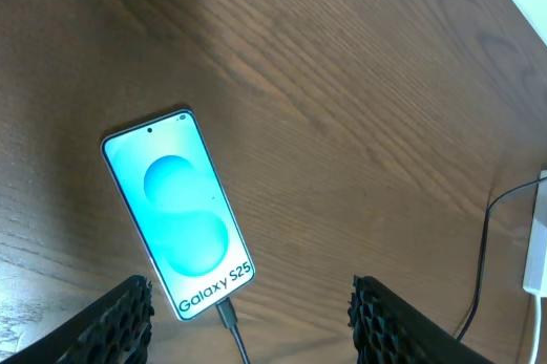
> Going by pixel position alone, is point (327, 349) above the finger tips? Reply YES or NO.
NO
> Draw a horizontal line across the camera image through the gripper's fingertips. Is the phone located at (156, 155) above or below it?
above
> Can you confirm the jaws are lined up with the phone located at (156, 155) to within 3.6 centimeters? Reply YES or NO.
NO
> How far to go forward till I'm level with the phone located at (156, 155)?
149 millimeters
